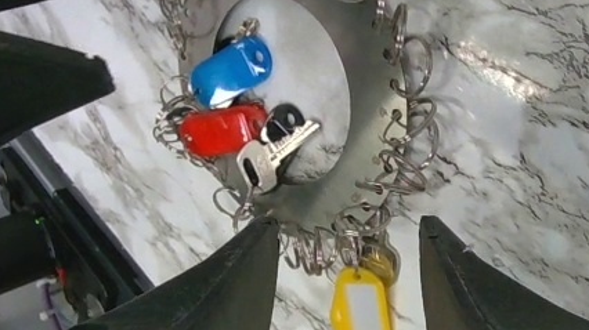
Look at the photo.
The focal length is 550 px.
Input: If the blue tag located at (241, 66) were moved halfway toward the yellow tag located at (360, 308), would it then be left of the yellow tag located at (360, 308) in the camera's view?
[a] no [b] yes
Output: [b]
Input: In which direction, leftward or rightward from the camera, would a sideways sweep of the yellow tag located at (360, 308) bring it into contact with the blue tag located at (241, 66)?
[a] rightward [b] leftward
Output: [b]
